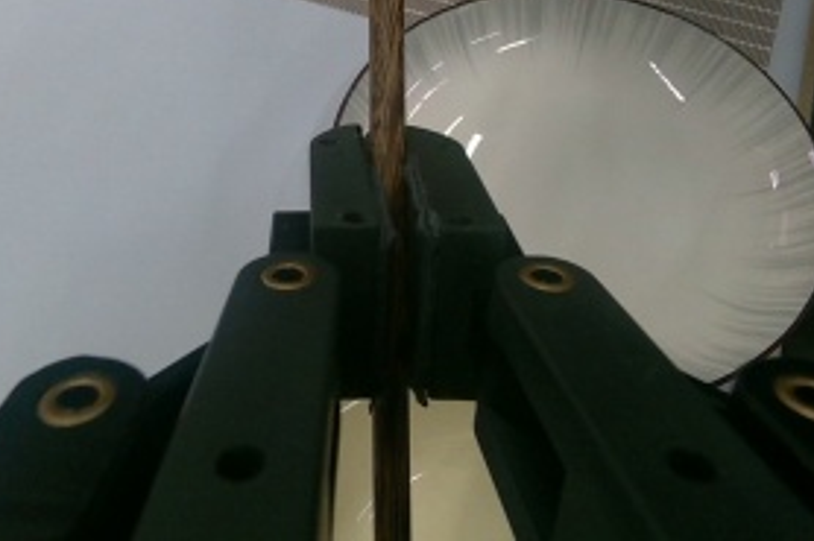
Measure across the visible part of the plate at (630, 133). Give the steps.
Actual size ≈ 17.5 cm
Opposite edges: (446, 11), (813, 288)
Apparent size = sqrt((813 - 446)^2 + (288 - 11)^2) = 460 px
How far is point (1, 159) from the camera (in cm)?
32.3
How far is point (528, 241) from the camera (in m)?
0.256
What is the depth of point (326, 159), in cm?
10.5
